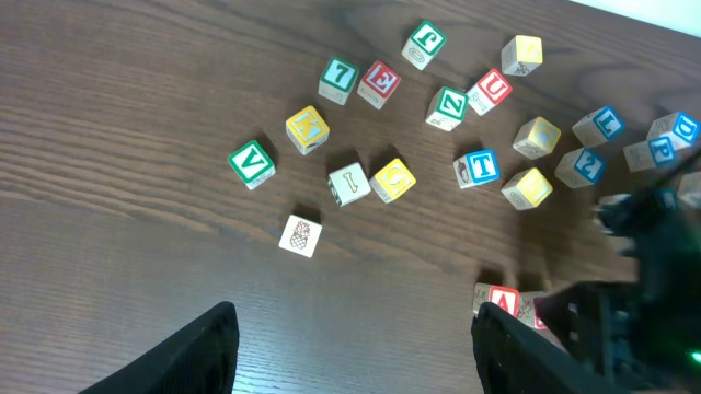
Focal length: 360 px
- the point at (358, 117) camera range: 14 in.
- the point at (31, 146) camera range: 12 in.
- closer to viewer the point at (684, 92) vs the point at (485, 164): The point at (485, 164).
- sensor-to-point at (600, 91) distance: 17 in.
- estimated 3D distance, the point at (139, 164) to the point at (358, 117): 8 in.
